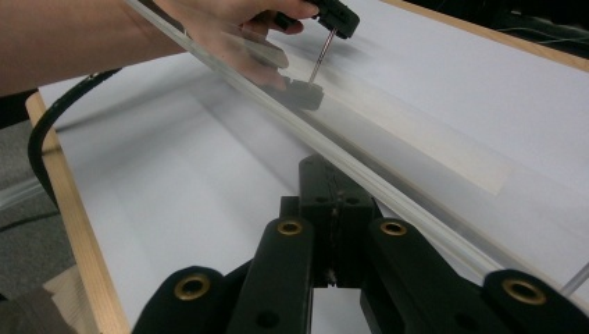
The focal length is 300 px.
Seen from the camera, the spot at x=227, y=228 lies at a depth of 22.6 cm.
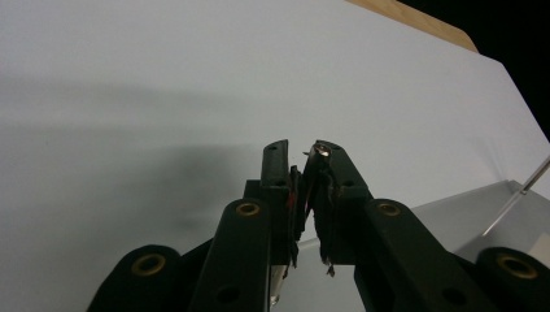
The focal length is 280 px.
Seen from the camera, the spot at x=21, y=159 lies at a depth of 9.5 cm.
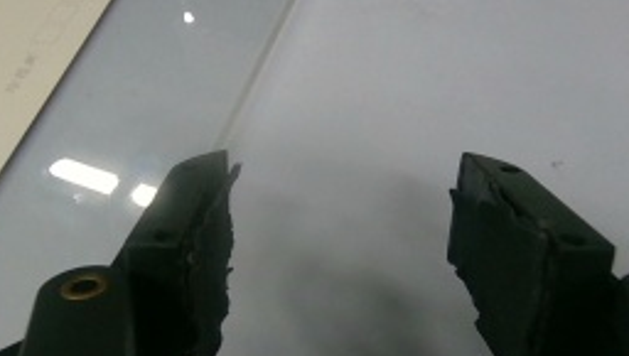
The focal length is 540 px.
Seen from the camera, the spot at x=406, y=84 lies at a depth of 16.3 cm.
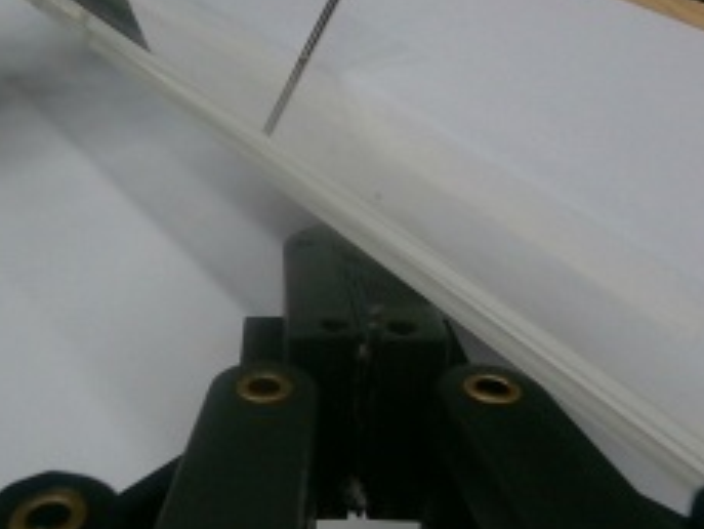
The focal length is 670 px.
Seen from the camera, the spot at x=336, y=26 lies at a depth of 41.9 cm.
